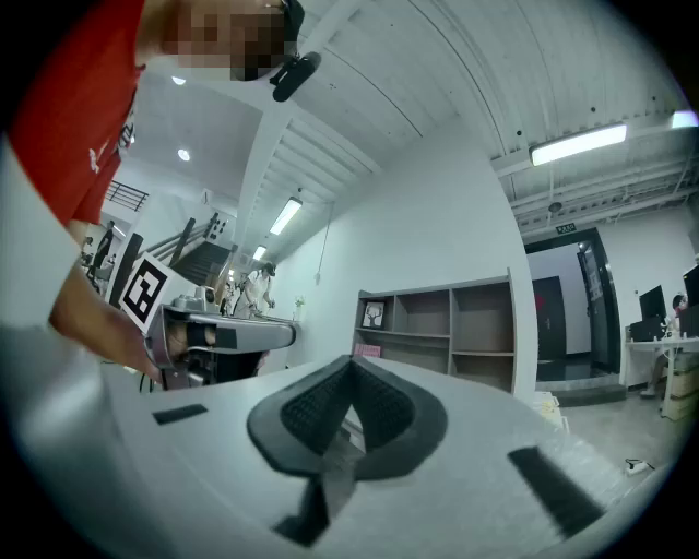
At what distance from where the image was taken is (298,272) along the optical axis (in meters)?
2.739

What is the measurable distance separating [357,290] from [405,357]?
69.9 centimetres

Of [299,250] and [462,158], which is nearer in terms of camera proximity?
[462,158]

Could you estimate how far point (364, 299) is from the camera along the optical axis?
1.151 metres

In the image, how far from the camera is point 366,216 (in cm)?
168.4

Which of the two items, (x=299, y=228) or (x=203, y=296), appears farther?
(x=299, y=228)

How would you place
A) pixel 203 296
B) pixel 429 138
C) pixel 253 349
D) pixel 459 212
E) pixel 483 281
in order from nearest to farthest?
pixel 253 349
pixel 203 296
pixel 483 281
pixel 459 212
pixel 429 138

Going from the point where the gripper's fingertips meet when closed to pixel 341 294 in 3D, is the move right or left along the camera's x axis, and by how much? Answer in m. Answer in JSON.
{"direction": "left", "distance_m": 0.103}

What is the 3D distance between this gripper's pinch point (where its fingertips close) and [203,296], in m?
0.174

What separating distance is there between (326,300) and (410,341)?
1.100 metres

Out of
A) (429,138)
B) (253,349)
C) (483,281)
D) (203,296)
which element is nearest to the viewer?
(253,349)

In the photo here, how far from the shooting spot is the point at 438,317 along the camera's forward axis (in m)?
0.811

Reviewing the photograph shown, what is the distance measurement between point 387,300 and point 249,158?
7.626ft

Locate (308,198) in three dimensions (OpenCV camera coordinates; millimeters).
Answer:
(-741, -1312, 2581)

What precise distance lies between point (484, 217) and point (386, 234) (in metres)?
0.762

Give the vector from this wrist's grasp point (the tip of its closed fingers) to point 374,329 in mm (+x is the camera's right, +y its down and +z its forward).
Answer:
(149, 300, 948)

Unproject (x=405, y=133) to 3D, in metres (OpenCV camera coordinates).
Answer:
(0.574, -1.535, 1.407)

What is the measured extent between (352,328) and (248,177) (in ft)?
8.057

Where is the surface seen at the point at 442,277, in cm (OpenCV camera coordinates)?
(51.5, 1.2, 87.2)

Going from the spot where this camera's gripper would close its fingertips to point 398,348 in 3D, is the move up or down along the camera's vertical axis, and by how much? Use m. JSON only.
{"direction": "down", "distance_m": 0.392}

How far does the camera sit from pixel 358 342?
1081mm

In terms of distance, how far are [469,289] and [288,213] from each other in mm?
2523

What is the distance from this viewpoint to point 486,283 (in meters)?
0.567

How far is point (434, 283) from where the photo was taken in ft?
2.972

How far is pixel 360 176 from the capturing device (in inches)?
82.36

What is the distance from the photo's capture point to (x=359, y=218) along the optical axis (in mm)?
1772

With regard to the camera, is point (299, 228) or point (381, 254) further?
point (299, 228)
